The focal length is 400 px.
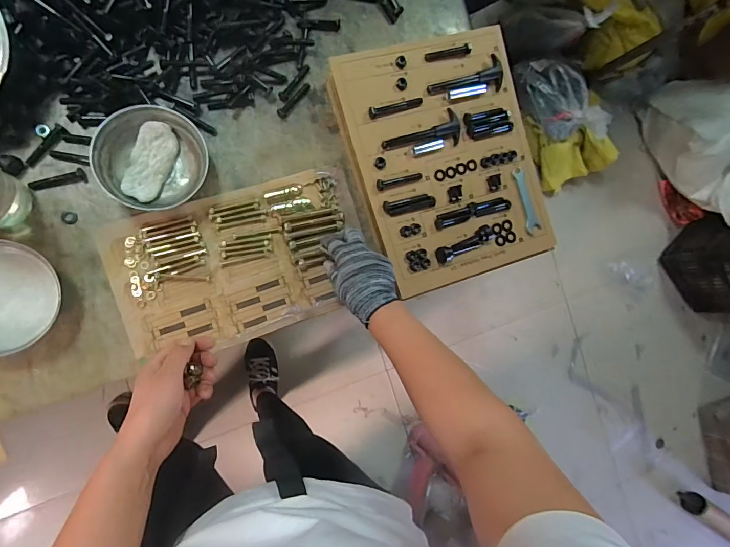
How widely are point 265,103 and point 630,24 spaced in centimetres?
185.0

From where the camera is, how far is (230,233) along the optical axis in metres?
0.597

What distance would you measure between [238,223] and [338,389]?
0.922 m

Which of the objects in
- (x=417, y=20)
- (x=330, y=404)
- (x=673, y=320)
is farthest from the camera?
(x=673, y=320)

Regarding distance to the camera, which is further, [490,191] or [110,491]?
[490,191]

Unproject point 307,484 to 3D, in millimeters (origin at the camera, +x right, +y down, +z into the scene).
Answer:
(-69, 251, 459)

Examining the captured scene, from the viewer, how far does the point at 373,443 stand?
1.403m

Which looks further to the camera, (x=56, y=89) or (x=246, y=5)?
(x=246, y=5)

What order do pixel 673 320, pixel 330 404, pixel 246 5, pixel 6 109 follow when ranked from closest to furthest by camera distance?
pixel 6 109 → pixel 246 5 → pixel 330 404 → pixel 673 320

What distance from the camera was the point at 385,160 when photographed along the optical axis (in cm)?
63.6

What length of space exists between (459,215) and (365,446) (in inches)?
41.07

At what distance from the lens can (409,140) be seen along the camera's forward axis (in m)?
0.650

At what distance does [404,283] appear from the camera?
63.1cm

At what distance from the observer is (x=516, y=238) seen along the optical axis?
69.9 cm

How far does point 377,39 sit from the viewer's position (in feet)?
2.319

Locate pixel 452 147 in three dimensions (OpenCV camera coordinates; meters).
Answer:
(0.142, -0.209, 0.677)

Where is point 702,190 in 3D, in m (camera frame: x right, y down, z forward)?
(1.529, -0.377, 1.952)

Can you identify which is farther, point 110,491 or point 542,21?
point 542,21

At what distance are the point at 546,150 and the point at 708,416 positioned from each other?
5.386 feet

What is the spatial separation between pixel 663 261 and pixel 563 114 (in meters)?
1.006

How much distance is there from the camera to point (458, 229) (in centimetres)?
66.7

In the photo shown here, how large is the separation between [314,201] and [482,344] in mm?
1168

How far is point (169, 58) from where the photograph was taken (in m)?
0.593
